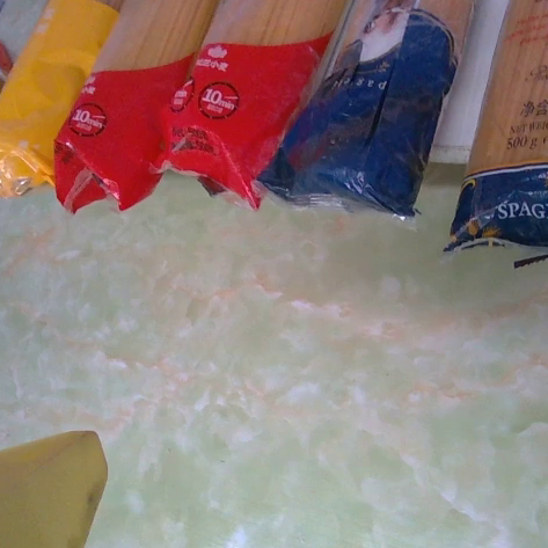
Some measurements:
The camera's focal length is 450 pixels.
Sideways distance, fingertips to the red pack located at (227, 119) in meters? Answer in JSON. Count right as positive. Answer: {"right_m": -0.048}
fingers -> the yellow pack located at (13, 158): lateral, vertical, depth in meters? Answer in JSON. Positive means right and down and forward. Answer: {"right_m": -0.198, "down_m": -0.019, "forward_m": 0.221}
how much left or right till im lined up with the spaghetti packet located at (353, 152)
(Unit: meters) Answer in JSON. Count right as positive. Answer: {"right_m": 0.012}
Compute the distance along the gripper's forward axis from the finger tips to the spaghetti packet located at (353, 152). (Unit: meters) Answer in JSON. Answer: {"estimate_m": 0.123}
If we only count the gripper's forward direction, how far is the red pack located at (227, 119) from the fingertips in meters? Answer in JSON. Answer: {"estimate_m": 0.166}
